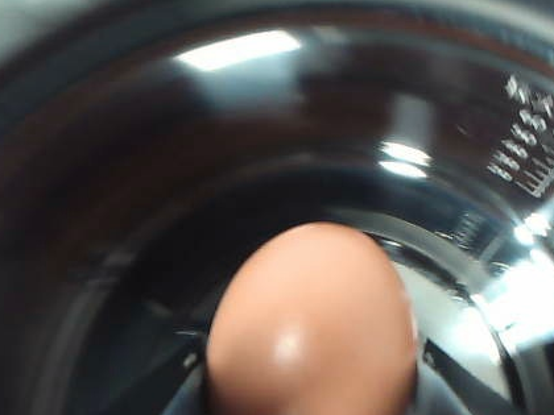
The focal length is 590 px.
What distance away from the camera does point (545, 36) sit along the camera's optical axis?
6.06 inches

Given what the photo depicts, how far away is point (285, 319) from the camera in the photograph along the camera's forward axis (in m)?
0.104

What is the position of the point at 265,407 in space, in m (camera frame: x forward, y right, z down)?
(0.100, -0.002, 0.034)

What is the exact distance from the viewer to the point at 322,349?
101 millimetres

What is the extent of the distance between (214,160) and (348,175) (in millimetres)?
49

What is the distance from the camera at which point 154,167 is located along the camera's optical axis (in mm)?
206

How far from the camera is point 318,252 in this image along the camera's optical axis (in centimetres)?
11.5

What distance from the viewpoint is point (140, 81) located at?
18.2 centimetres

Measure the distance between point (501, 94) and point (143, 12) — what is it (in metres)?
0.105

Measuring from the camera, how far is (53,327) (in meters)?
0.199

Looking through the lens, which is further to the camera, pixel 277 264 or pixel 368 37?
pixel 368 37

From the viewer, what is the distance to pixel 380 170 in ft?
0.693

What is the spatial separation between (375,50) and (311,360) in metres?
0.107

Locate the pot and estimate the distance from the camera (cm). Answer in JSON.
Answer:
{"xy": [511, 187], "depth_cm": 18.7}

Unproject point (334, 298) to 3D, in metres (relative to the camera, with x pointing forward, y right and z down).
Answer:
(0.107, 0.010, 0.017)

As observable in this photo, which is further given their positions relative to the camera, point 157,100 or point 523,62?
point 157,100

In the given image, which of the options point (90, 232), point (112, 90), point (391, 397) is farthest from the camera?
point (90, 232)

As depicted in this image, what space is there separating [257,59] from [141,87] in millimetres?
36
